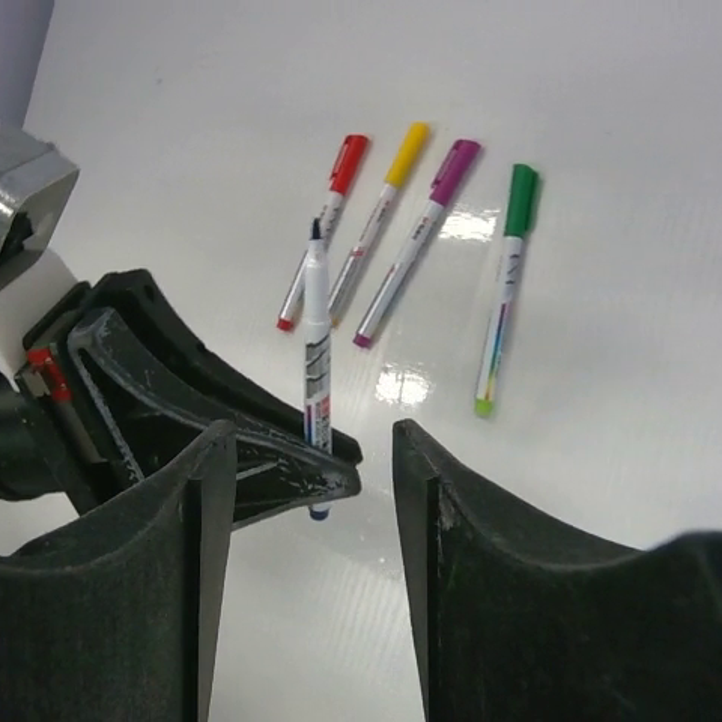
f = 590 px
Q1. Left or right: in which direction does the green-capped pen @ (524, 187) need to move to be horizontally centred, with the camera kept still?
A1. left

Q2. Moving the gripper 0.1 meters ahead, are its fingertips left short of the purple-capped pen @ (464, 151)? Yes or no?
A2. Yes

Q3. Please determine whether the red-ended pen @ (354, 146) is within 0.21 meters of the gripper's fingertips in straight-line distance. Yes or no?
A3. No

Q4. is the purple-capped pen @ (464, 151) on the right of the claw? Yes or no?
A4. Yes

